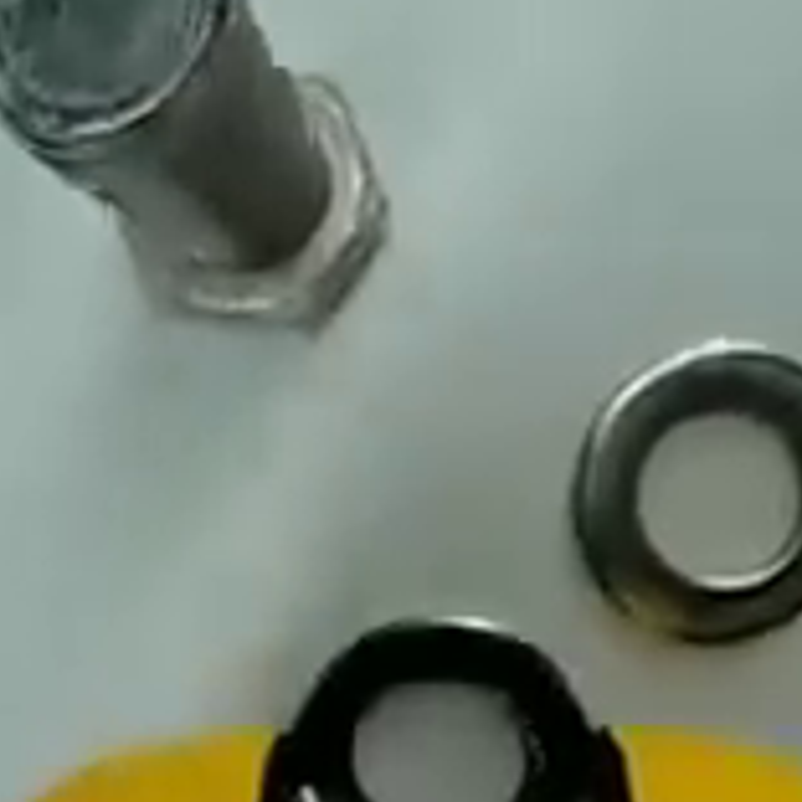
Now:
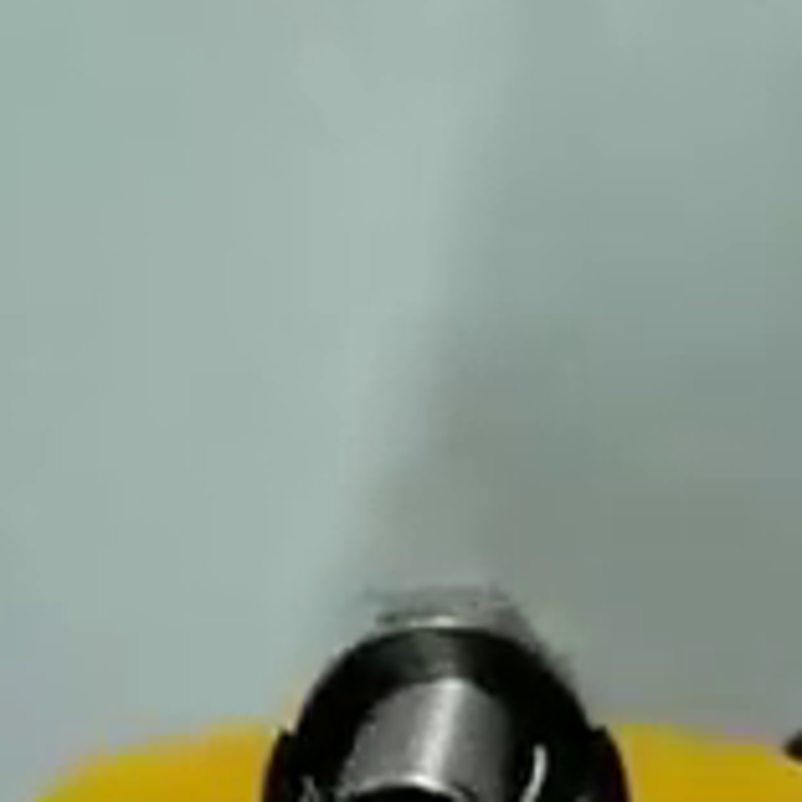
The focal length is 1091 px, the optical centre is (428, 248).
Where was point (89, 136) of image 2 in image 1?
out of view
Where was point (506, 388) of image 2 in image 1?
out of view
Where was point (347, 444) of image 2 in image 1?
out of view
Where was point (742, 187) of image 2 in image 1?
out of view
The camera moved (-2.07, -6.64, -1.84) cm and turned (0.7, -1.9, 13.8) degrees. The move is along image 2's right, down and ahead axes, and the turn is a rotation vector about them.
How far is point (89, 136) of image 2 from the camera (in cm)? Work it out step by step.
Same point in image 1: out of view, so can't triangulate
Depth ≈ 17.6 cm
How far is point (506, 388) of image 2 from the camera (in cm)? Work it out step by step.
Same point in image 1: out of view, so can't triangulate
Depth ≈ 16.3 cm
